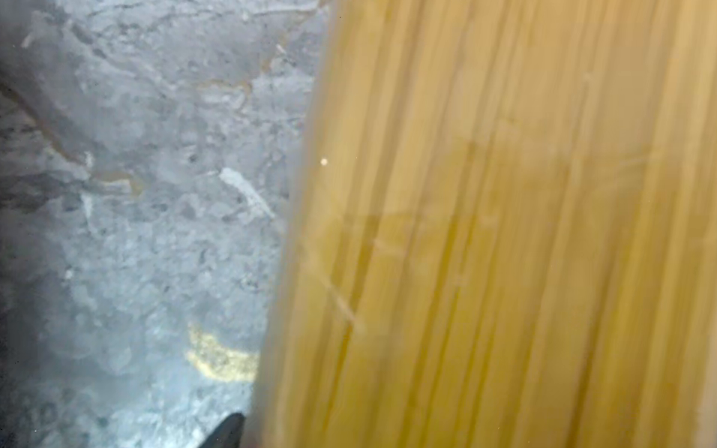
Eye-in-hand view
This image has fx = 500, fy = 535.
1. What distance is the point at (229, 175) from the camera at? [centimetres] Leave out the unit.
10.6
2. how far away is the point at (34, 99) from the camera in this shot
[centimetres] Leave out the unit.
11.2
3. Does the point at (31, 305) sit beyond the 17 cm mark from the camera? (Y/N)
N
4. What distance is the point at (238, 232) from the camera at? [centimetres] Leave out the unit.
10.7
